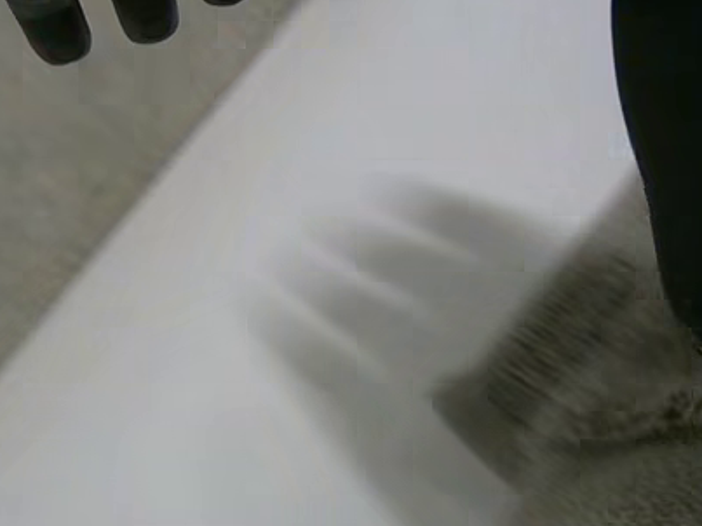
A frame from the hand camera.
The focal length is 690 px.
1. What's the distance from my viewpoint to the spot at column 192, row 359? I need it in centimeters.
34.9
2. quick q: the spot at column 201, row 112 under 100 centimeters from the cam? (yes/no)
yes
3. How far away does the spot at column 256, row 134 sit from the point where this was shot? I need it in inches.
18.5
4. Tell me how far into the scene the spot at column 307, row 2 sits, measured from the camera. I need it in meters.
0.566
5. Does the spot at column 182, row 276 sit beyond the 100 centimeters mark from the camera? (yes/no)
no
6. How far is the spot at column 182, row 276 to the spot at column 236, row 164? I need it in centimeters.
9.2
